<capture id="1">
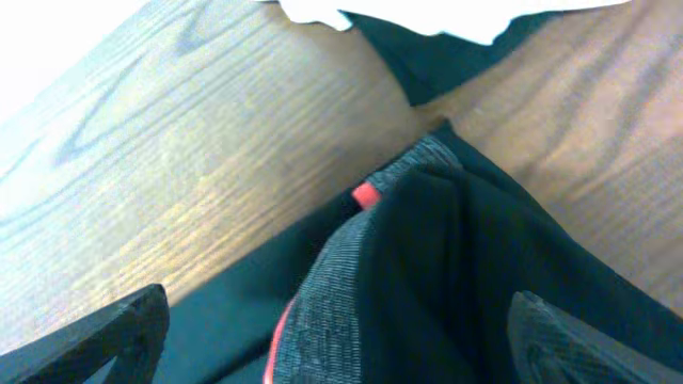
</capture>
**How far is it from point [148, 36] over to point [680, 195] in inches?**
Measured point to point, point [148, 36] and point [680, 195] are 14.6 inches apart.

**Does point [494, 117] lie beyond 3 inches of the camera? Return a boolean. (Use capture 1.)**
True

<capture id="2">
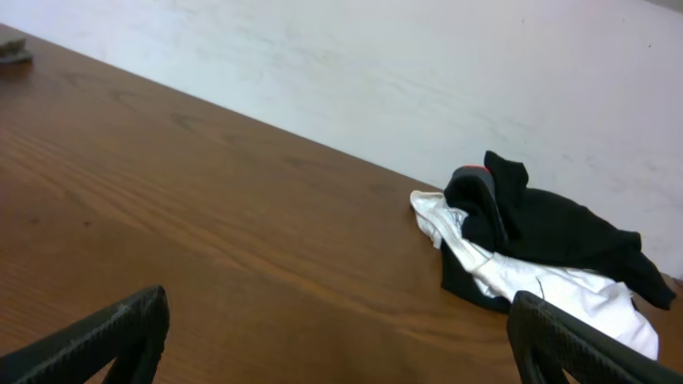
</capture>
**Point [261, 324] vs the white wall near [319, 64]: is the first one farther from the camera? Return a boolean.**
False

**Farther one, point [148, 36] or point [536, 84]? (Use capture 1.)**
As for point [148, 36] and point [536, 84], the farther away is point [148, 36].

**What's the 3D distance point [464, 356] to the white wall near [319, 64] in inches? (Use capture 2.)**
The real-world distance between point [464, 356] and the white wall near [319, 64] is approximately 18.0 inches.

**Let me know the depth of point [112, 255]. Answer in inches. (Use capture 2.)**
The range from the camera to point [112, 255] is 11.6 inches.

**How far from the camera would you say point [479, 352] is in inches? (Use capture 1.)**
The photo places point [479, 352] at a depth of 5.4 inches.

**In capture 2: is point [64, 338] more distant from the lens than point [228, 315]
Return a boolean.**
False

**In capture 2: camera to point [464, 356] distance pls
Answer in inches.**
From the lens, point [464, 356] is about 12.5 inches away.

